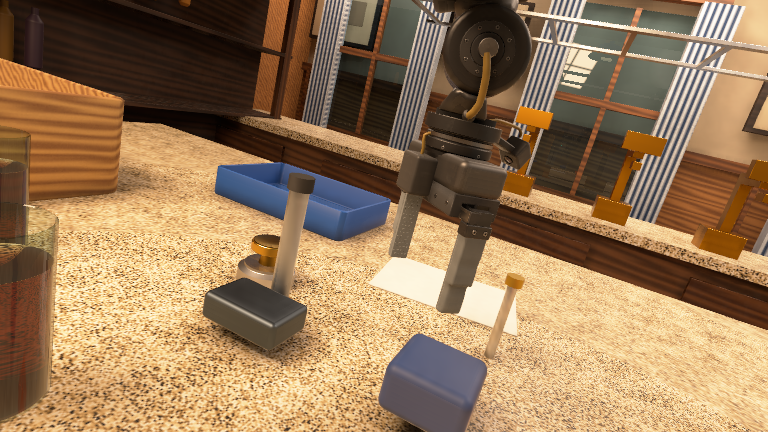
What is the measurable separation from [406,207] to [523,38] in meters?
0.201

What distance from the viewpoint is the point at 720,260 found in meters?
2.132

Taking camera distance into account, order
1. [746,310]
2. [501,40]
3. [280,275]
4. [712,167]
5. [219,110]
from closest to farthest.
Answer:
[501,40], [280,275], [746,310], [219,110], [712,167]

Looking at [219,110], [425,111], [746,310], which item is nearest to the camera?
[746,310]

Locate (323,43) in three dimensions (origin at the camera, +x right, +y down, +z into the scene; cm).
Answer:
(-59.1, -168.4, 417.1)

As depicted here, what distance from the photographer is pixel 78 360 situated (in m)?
0.477

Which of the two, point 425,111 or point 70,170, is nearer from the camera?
point 70,170

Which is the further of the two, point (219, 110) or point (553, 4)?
point (553, 4)

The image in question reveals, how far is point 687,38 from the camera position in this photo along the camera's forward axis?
2.117 metres

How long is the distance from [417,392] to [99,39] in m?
2.799

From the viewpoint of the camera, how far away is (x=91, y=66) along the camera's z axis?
2404mm

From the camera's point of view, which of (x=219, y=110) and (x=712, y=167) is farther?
(x=712, y=167)

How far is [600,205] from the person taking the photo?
2467mm

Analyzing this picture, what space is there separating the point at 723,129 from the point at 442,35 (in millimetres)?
2297

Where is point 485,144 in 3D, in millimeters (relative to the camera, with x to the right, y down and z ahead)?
(89, -62, 373)

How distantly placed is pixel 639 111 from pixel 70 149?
11.682ft

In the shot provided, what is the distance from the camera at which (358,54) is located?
13.431 feet

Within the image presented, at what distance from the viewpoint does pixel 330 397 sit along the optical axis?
51.8cm

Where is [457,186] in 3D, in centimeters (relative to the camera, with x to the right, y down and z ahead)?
(6.0, -2.4, 34.9)

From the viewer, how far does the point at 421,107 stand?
3.867 meters

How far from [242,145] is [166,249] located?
2.657 m

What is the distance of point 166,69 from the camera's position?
9.262ft

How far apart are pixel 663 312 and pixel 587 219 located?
1286mm
